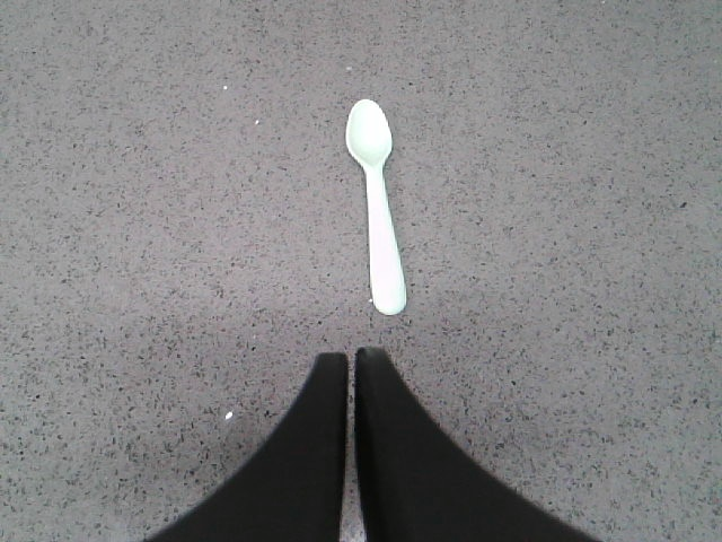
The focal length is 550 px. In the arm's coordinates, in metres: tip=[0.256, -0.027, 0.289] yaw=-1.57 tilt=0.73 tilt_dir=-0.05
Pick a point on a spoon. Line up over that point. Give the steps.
Spoon: at (367, 129)
Spot straight below the gripper: (319, 427)
Gap right in the image ≈ 0.029 m
Gap up in the image ≈ 0.205 m
Image right, in the arm's axes = (cos(yaw), sin(yaw)) = (cos(-1.57), sin(-1.57)) = (0.001, -1.000)
Image up, in the arm's axes = (-sin(yaw), cos(yaw)) = (1.000, 0.001)
Move = gap right × image right + gap up × image up = 0.029 × (0.001, -1.000) + 0.205 × (1.000, 0.001) = (0.205, -0.029) m
New position = tip + move = (0.256, -0.027) + (0.205, -0.029) = (0.461, -0.056) m
Length of the move = √(0.205² + (-0.029)²) = 0.207 m
Lined up already (within 0.02 m)? 0.207 ≥ 0.02, so no
